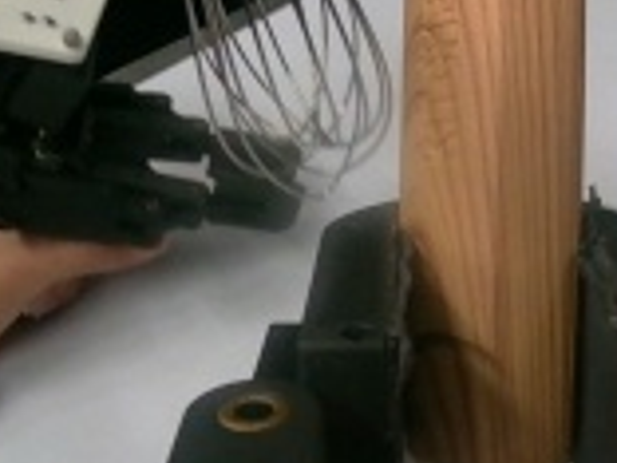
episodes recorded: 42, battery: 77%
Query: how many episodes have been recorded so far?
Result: 42 episodes
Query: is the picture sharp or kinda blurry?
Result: it's kinda blurry and low in detail.
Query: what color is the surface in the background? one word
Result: white
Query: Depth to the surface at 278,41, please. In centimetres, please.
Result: approx. 51.5 cm
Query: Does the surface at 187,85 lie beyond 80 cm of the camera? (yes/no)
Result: no
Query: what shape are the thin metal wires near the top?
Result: they curve into long, rounded loops.
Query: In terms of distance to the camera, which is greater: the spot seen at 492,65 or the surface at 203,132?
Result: the surface at 203,132
